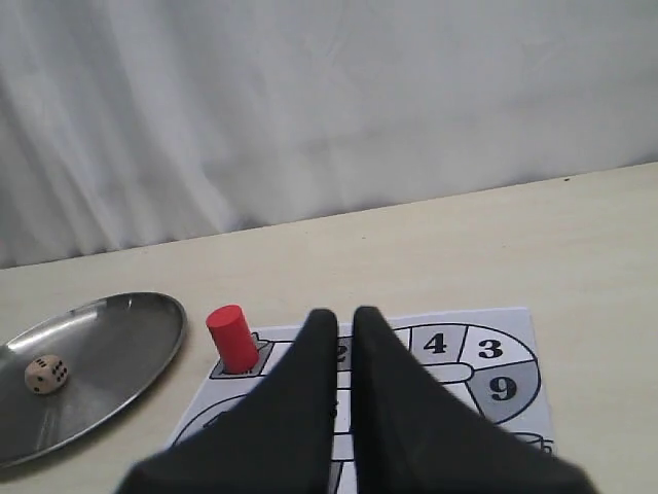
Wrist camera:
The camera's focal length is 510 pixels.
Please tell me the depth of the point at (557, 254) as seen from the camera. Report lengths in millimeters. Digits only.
522

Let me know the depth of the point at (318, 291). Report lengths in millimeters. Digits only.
574

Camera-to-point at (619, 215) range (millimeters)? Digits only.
561

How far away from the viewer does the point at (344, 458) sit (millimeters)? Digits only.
362

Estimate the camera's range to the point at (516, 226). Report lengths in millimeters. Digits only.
593

